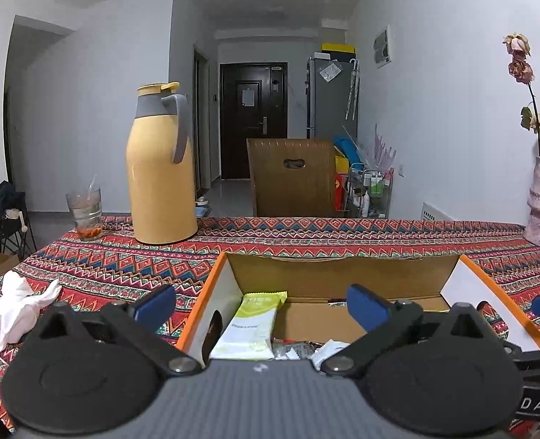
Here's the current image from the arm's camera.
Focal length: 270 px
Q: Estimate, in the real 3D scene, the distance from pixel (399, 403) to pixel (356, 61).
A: approximately 323.1 centimetres
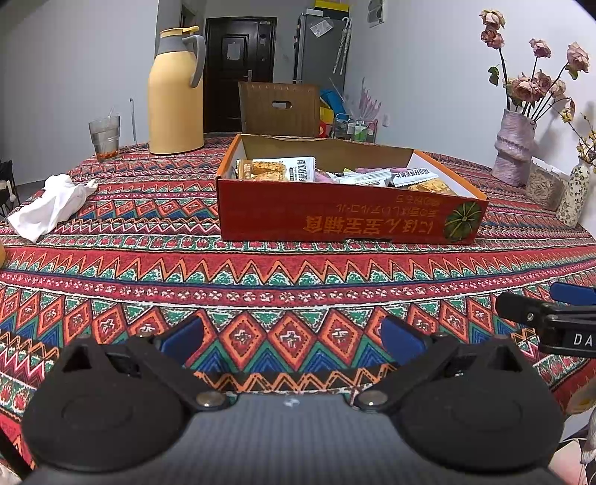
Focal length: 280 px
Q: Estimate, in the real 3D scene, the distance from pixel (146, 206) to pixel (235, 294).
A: approximately 22.2 centimetres
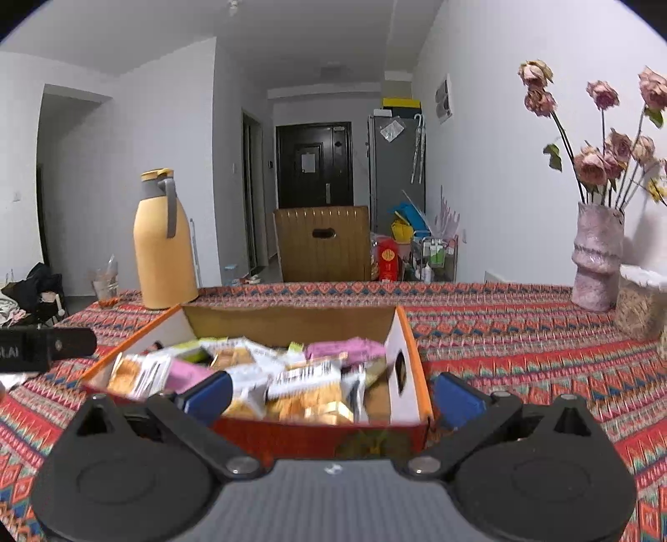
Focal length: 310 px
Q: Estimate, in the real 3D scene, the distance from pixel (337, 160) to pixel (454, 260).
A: approximately 315.0 centimetres
